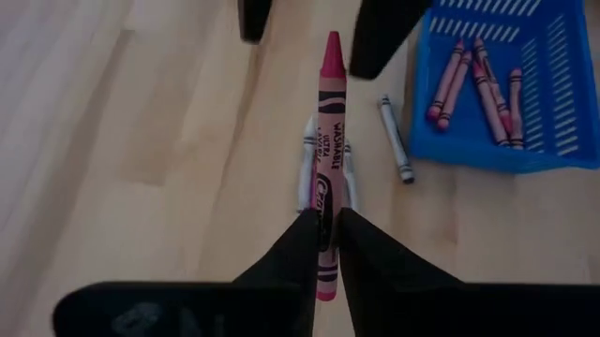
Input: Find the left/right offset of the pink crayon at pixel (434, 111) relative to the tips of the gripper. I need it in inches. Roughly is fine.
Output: About 4 inches to the right, I think.
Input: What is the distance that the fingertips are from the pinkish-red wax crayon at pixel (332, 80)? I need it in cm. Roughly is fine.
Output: 5 centimeters in a straight line.
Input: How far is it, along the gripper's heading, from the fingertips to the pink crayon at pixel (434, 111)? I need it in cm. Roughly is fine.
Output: 15 centimeters ahead.
